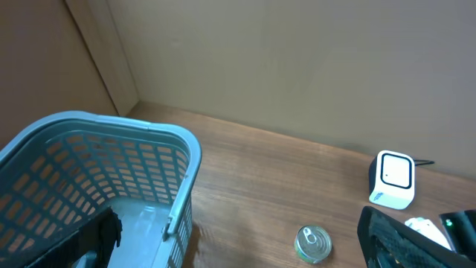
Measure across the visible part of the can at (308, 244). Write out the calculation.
Physical size ≈ 7.8 cm
Edge pixels: (294, 244), (331, 244)
Size in pixels = 331 - 294 = 37 px
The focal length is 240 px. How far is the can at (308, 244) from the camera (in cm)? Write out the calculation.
Depth = focal length × physical size / size in pixels = 240 × 7.8 / 37 = 50.6 cm
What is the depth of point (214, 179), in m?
0.671
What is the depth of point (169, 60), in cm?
72.9
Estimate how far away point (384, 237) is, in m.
0.078
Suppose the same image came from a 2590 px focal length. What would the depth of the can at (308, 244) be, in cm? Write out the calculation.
Depth = focal length × physical size / size in pixels = 2590 × 7.8 / 37 = 546.0 cm
